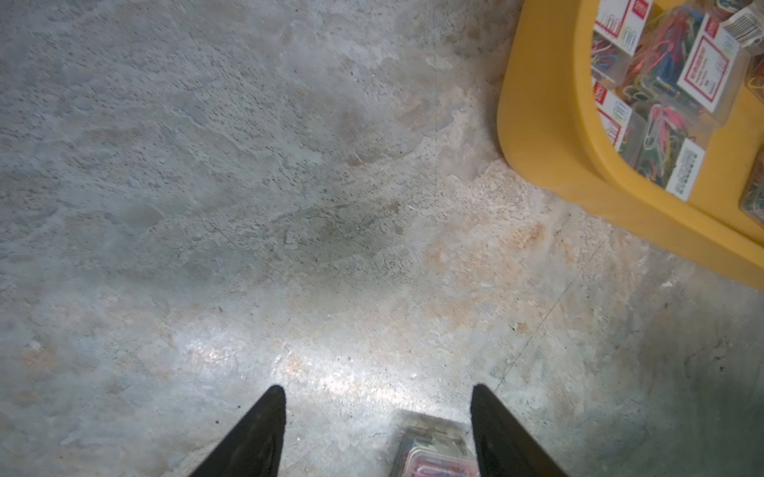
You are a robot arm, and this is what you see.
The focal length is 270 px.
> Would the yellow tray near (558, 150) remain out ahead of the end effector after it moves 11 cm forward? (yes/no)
No.
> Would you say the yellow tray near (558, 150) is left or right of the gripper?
Right!
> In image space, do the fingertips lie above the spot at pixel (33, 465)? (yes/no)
Yes.
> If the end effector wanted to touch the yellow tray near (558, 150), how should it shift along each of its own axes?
Right: 8.0 cm, up: 6.9 cm and forward: 6.0 cm.
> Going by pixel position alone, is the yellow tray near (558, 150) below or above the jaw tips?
Above.
